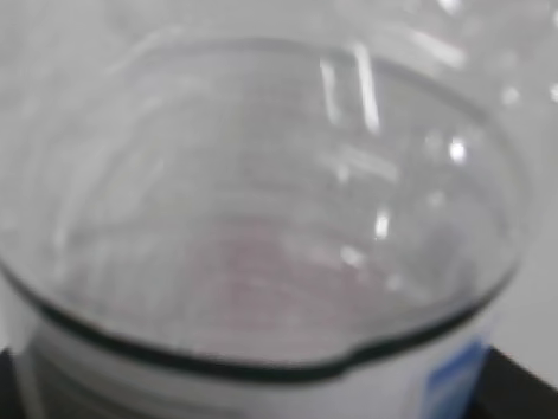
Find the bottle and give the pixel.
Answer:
(256,213)

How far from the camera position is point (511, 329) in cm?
32.8

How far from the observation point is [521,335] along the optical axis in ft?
1.071

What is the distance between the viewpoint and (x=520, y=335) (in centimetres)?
32.7

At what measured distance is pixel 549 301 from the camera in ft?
1.078
